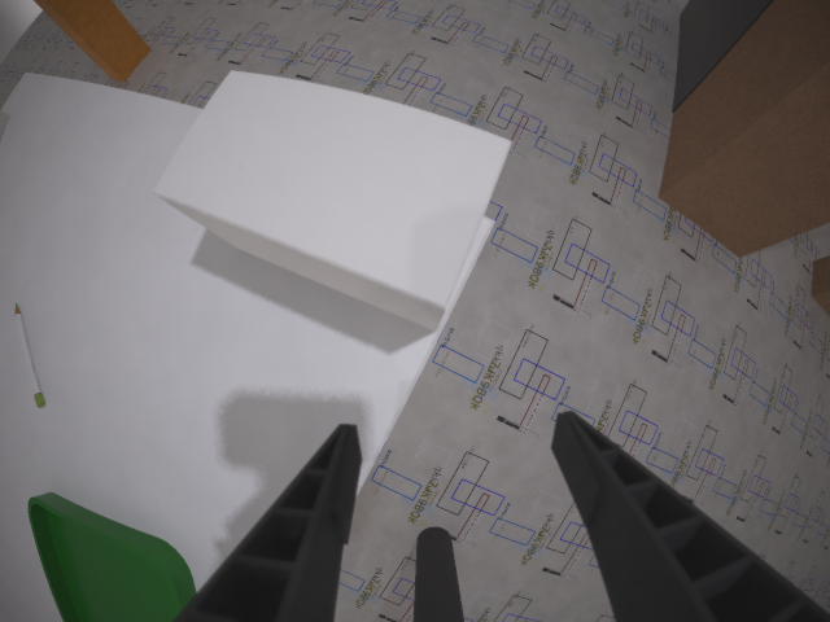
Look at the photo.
how far is the box at (339, 188) in front of gripper along the direction its pointing
Round it.
3 cm.
Say how far the tool tip is from the tray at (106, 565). Round it.
29 cm.
What's the planar correction from the current tool axis to the box at (339, 188)? Round it.
Left: 4 cm, then up: 7 cm.
Relative to where the hand is now, is pixel (278, 109) left or right?
Left.
